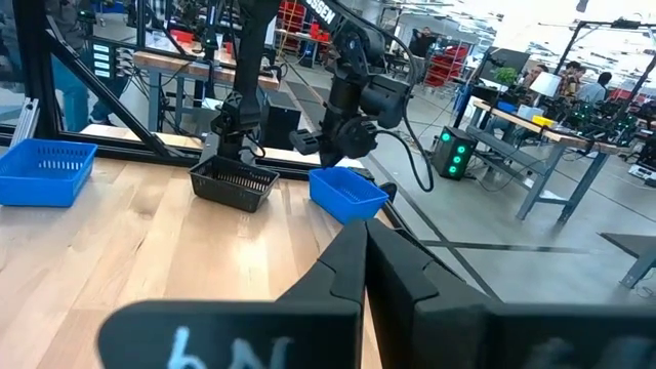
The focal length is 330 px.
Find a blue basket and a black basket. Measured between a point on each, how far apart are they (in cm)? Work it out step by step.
Blue basket: pixel (46, 167), depth ≈ 60.5 cm
Black basket: pixel (236, 190), depth ≈ 62.3 cm
Offset in the image plane ≈ 35.1 cm
Depth offset = 62.3 − 60.5 = 1.8 cm
Total distance = √(offset in the image plane² + depth offset²) = √(35.1² + 1.8²) = 35.1 cm
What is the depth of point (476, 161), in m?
4.260
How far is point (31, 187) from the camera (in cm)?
49.1
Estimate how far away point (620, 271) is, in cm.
279.4
